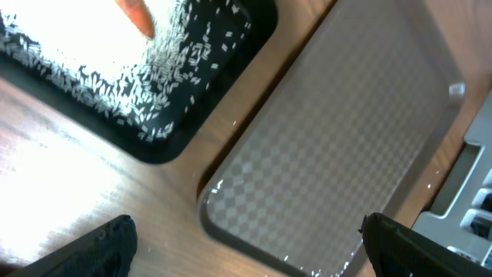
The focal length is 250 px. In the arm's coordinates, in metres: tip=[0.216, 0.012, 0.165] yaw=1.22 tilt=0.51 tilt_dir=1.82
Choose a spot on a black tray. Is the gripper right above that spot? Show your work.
Black tray: pixel (156, 151)
Going straight down, the gripper lands at: (182, 152)
Gap right in the picture ≈ -0.019 m
Gap up in the picture ≈ -0.005 m
Picture right, in the arm's axes = (cos(yaw), sin(yaw)) = (cos(1.22), sin(1.22)) = (0.344, 0.939)
Picture up, in the arm's axes = (-sin(yaw), cos(yaw)) = (-0.939, 0.344)
Move = gap right × picture right + gap up × picture up = -0.019 × (0.344, 0.939) + (-0.005) × (-0.939, 0.344) = (-0.002, -0.020) m
Goal = tip + move = (0.216, 0.012) + (-0.002, -0.020) = (0.214, -0.008) m
Distance to move = √((-0.002)² + (-0.020)²) = 0.02010 m
Lined up (within 0.02 m)? 0.02010 ≥ 0.02, so no
